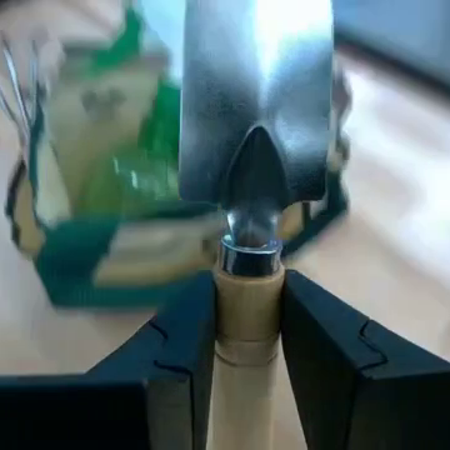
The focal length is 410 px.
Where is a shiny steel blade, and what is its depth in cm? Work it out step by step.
Location: (258, 138)
Edges: (181, 123), (329, 123)
Size in the image = 329 − 181 = 148 px
Physical size ≈ 3.2 cm
Distance = focal length × physical size ÷ size in the image = 410 × 3.2 ÷ 148 = 8.9 cm
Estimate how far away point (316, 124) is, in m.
0.088
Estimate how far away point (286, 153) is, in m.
0.088
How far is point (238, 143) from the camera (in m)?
0.087
